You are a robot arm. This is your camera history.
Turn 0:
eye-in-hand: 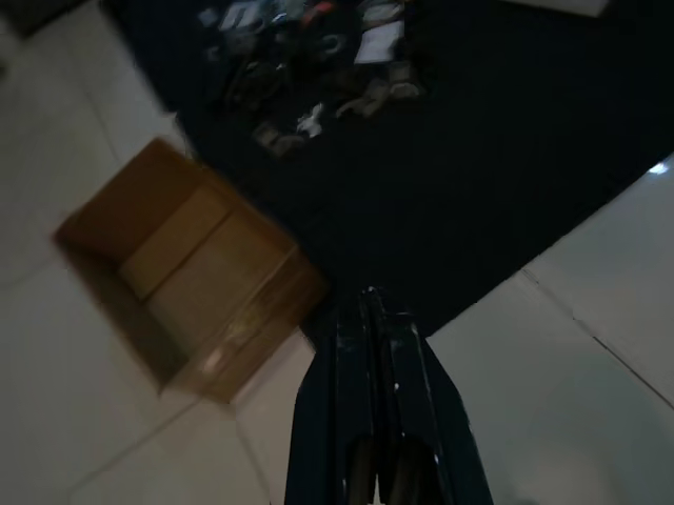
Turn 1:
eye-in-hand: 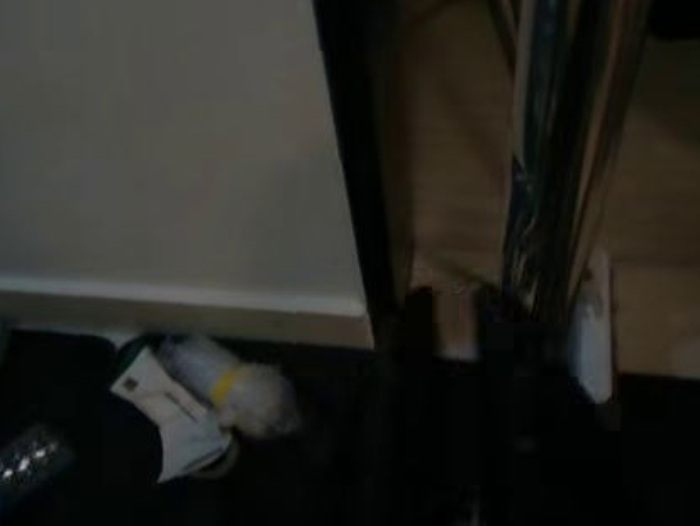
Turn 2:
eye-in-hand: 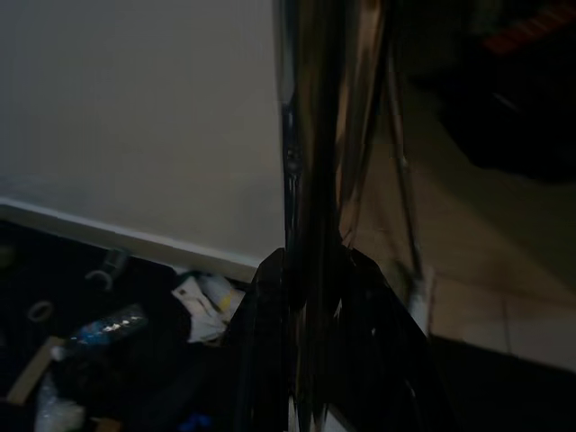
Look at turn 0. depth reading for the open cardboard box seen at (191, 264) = 87.8 cm
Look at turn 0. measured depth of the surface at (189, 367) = 60.9 cm
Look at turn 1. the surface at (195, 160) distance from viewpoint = 60.7 cm
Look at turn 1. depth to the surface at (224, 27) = 49.1 cm
